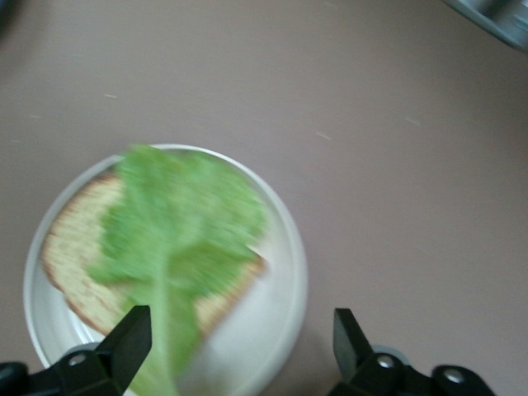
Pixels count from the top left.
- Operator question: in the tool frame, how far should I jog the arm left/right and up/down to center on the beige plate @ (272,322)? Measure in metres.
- Shift 0.016 metres right and 0.041 metres down.
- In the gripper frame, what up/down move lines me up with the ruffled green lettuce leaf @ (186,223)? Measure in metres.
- Move 0.036 metres up.
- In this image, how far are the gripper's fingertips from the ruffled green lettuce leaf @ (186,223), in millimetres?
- Distance is 84 millimetres.
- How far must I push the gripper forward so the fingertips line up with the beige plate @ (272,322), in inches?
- Estimated 2.8 inches.
